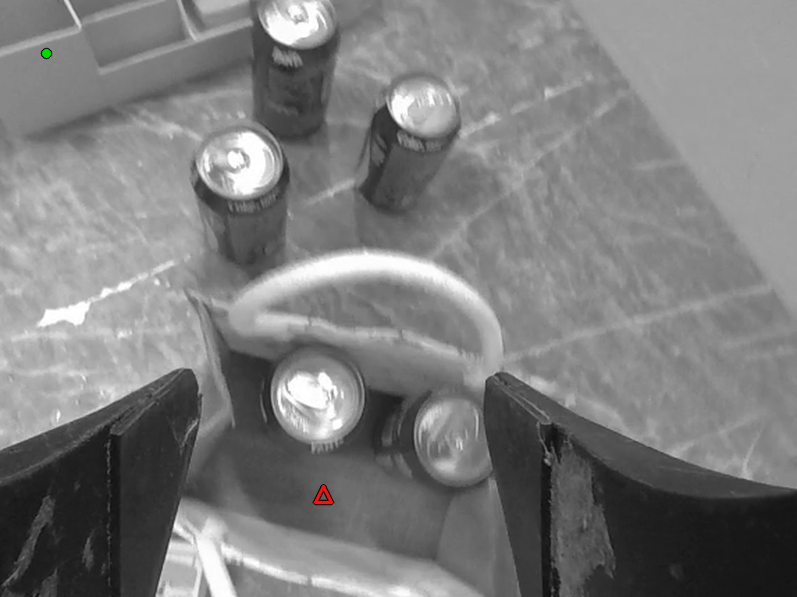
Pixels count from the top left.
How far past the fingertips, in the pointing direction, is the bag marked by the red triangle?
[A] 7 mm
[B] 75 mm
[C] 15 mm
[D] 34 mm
B

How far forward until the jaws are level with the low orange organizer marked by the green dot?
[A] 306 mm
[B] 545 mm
A

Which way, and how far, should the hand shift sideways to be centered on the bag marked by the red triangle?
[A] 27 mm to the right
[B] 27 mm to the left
B

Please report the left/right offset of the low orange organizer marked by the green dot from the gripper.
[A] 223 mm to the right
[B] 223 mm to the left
B

